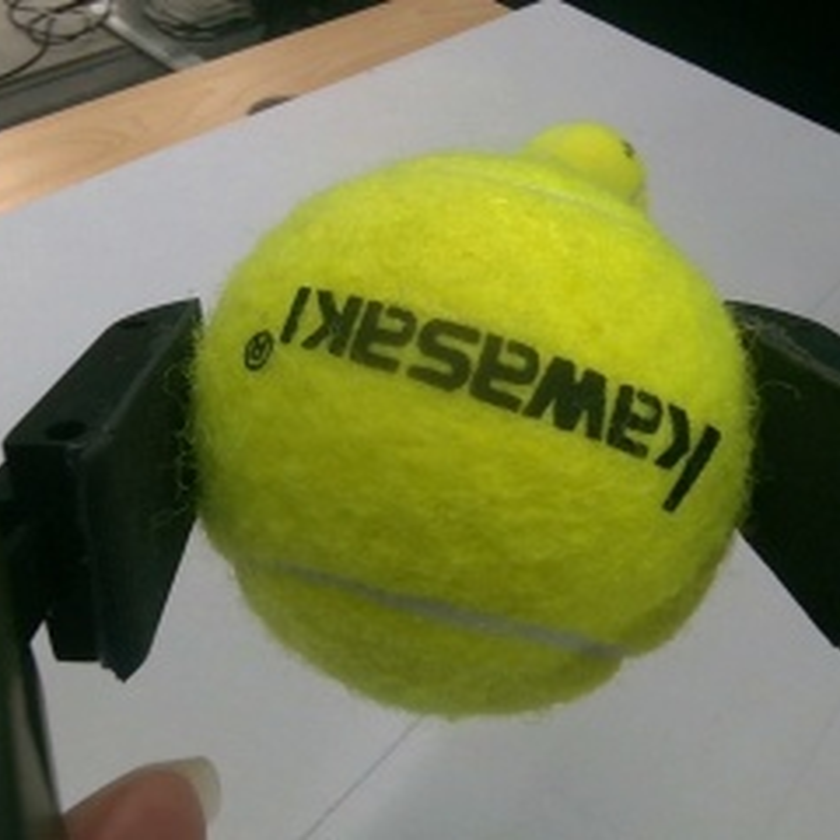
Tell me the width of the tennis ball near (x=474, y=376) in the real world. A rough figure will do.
7 centimeters

